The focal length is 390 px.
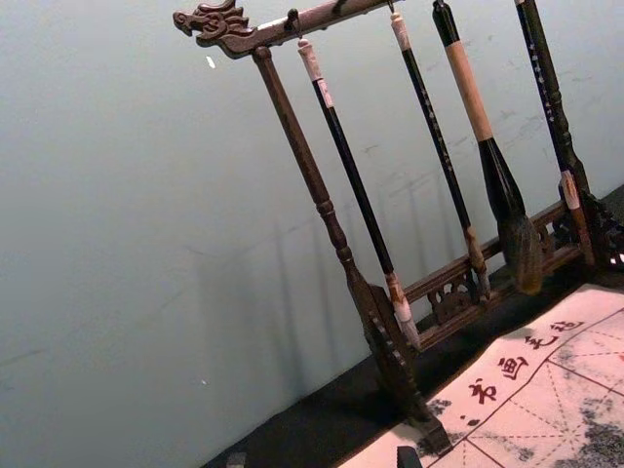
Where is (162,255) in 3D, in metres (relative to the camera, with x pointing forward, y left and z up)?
(0.351, 0.138, -0.025)

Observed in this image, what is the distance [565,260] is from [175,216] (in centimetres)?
32.0

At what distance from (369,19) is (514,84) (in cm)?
19.4

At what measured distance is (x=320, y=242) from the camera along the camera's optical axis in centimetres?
39.8

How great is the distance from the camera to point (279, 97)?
0.213 m

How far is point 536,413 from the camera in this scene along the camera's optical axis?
20.9 centimetres

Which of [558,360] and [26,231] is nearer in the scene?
[558,360]

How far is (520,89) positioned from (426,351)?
0.340m

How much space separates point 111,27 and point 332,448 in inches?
14.02

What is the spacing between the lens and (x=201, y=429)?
37.3 cm

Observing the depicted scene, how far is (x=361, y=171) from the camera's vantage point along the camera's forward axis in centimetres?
39.1

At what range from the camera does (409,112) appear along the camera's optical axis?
0.406 metres

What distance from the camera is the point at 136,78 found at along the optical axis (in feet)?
1.053

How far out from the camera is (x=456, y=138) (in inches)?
16.98

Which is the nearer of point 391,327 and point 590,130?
point 391,327

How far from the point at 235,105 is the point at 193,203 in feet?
0.320

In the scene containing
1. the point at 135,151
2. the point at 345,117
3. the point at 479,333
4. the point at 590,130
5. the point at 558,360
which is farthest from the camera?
the point at 590,130

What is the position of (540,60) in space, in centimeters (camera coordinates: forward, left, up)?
(28.0, -16.7, 12.3)

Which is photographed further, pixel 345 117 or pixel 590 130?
pixel 590 130

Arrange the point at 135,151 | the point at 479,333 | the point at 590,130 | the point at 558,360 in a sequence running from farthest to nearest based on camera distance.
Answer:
the point at 590,130, the point at 135,151, the point at 479,333, the point at 558,360

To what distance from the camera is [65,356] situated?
338 millimetres

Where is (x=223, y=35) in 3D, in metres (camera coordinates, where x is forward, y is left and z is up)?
(0.201, 0.047, 0.101)

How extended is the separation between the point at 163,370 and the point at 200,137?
222mm
